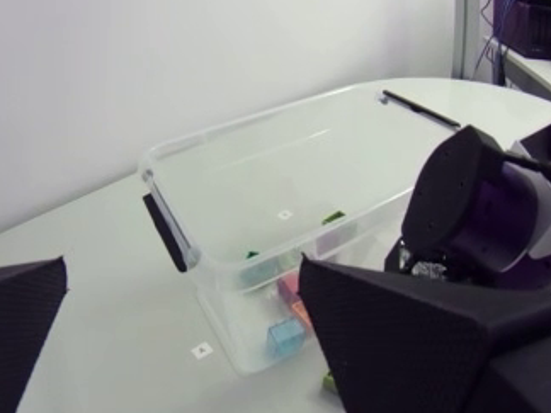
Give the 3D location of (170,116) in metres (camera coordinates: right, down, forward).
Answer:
(-0.186, -0.162, 0.661)

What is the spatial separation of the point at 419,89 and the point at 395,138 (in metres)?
0.581

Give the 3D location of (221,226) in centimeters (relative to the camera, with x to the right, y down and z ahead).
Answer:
(-7.0, 2.7, 50.2)

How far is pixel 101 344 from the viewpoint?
1.204 feet

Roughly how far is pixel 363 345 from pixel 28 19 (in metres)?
0.572

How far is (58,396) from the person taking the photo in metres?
0.309

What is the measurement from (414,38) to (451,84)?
0.304m

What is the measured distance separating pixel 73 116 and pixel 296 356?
18.80 inches

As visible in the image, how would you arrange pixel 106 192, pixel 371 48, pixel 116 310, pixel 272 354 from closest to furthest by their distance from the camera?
1. pixel 272 354
2. pixel 116 310
3. pixel 106 192
4. pixel 371 48

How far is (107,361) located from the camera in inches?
13.82

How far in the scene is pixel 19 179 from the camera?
51.3 centimetres

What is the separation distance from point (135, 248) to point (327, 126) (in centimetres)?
29.3

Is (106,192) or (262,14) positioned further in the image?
(262,14)

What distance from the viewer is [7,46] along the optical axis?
411 mm

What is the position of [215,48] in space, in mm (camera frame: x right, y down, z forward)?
(-103, -290, 660)

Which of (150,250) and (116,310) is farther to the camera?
(150,250)

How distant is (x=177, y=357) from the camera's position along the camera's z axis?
36.0cm

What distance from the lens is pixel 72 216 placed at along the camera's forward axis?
548mm

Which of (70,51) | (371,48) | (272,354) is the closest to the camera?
(272,354)

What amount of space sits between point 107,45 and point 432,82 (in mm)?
808

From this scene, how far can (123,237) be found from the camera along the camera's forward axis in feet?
1.673

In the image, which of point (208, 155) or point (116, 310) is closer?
point (208, 155)

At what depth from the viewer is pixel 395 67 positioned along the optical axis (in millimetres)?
1108
